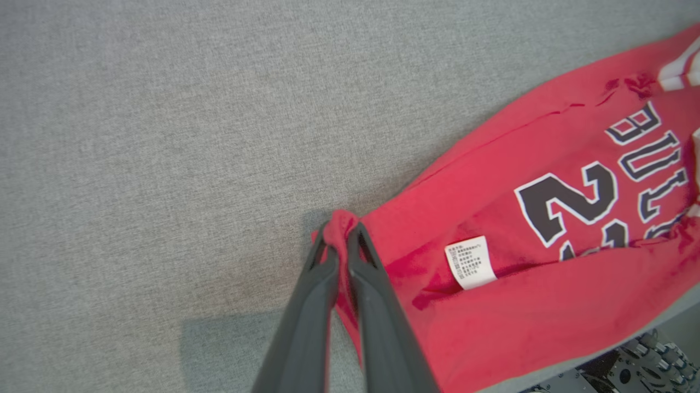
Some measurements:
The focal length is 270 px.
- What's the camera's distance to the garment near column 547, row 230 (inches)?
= 6.7
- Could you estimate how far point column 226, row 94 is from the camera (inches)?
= 6.3
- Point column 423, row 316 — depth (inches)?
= 5.9
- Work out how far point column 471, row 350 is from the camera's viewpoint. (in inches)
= 6.3
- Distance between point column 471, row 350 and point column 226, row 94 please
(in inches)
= 8.3
